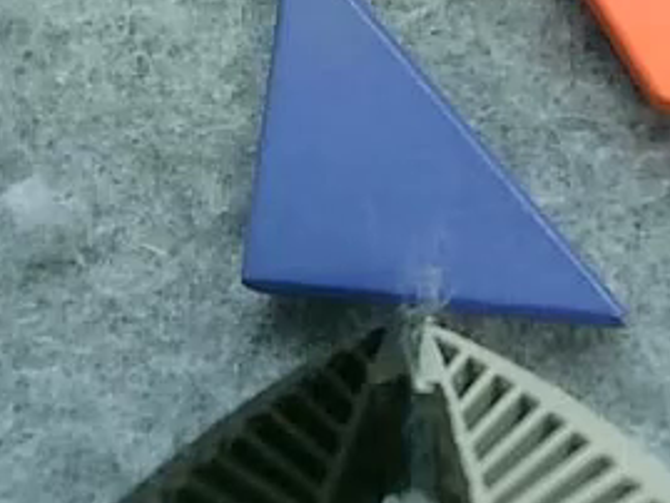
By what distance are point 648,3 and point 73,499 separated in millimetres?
94

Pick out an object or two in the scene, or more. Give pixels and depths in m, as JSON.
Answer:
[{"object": "blue triangle", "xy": [379, 173], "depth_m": 0.134}]

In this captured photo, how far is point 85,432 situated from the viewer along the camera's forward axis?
148 mm

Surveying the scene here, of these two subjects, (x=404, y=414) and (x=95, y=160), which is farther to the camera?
(x=95, y=160)

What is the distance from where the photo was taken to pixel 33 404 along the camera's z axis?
0.149m

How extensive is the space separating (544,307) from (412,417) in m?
0.021

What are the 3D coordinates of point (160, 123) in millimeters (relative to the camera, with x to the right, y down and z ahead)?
(-23, -17, 151)

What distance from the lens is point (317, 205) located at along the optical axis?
135mm

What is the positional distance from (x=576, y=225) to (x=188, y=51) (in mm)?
56

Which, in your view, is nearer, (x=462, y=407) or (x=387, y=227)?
(x=462, y=407)

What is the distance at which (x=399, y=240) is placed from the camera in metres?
0.132

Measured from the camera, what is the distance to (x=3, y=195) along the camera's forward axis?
0.153 m

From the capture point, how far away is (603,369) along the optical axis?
0.444ft

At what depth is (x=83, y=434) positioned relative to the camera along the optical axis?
148mm

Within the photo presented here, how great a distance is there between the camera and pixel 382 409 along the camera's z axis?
118 mm

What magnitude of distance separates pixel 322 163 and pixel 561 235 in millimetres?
30

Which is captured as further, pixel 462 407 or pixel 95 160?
pixel 95 160

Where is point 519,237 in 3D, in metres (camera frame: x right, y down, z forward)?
(0.021, -0.002, 0.130)
